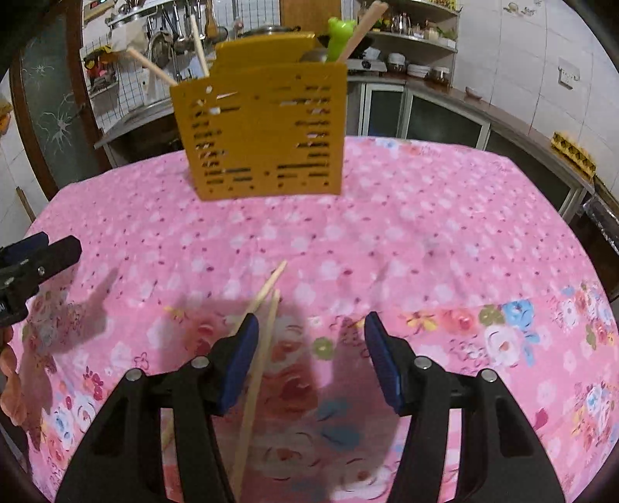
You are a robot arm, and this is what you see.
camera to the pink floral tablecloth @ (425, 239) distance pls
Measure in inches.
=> 7.3 inches.
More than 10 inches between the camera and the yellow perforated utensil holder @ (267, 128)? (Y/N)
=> N.
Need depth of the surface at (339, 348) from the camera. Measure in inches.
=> 5.1 inches.
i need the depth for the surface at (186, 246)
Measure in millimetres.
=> 187 millimetres.
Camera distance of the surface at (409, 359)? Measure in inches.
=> 3.1 inches.
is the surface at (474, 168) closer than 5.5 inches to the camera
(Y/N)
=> N.
